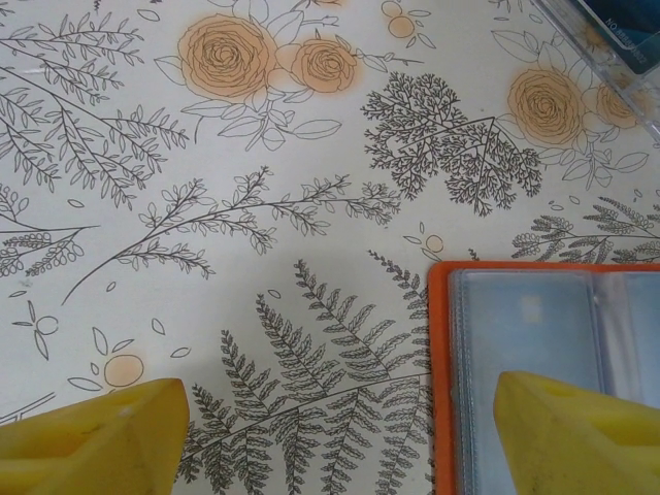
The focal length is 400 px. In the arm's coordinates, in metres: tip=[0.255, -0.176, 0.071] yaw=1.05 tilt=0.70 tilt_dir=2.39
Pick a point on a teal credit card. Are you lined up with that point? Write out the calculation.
Teal credit card: at (629, 23)
Going straight down, the gripper lands at: (310, 376)
Offset right in the image ≈ 0.150 m
Offset up in the image ≈ 0.159 m
Image right, in the arm's axes = (cos(yaw), sin(yaw)) = (cos(1.05), sin(1.05)) = (0.498, 0.867)
Image up, in the arm's axes = (-sin(yaw), cos(yaw)) = (-0.867, 0.498)
Move = offset right · image right + offset up · image up = 0.150 · (0.498, 0.867) + 0.159 · (-0.867, 0.498) = (-0.063, 0.209) m
Goal = tip + move = (0.255, -0.176) + (-0.063, 0.209) = (0.192, 0.033) m
Length of the move = √((-0.063)² + 0.209²) = 0.218 m
Lined up (within 0.02 m)? 0.218 ≥ 0.02, so no
